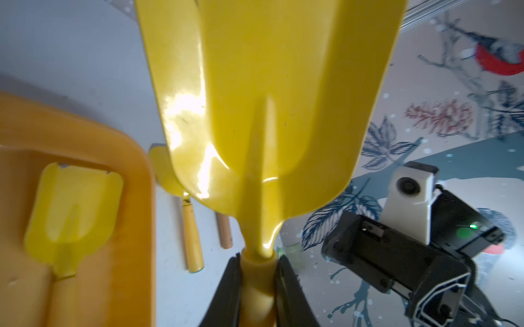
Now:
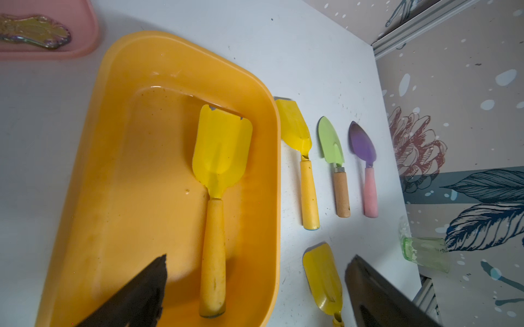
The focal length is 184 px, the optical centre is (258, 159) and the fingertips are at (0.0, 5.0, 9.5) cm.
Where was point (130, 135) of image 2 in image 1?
out of view
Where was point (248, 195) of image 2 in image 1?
[119, 257]
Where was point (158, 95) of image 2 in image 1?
out of view
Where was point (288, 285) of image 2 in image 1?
out of view
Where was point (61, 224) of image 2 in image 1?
out of view
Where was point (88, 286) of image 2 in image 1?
out of view
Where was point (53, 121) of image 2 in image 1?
out of view
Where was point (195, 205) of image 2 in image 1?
[30, 294]
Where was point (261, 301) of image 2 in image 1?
out of view
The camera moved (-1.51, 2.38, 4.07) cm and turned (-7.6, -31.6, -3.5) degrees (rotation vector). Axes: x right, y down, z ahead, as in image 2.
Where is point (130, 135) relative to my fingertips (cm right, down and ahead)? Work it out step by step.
In image 1: out of view, so can't triangulate
Estimated depth ≈ 18.1 cm
Right of the camera = (x − centre x) × depth / focal length = (130 − 258) × 18.1 / 184 = -12.6 cm
Down from the camera = (y − centre y) × depth / focal length = (135 − 159) × 18.1 / 184 = -2.4 cm
Offset = (right, down, depth) − fingertips = (-12.6, -2.4, 18.1) − (0.0, 5.0, 9.5) = (-12.6, -7.4, 8.6) cm
Between the fingers? no
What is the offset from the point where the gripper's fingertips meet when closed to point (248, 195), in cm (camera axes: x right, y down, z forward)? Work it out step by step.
In image 1: (119, 257)
Lens distortion: small, but non-square pixels can throw off triangulation
Estimated depth ≈ 23.0 cm
Right of the camera ≈ -1.3 cm
Down from the camera ≈ 4.2 cm
Offset = (right, down, depth) − fingertips = (-1.3, 4.2, 23.0) − (0.0, 5.0, 9.5) = (-1.3, -0.8, 13.5) cm
Between the fingers? no
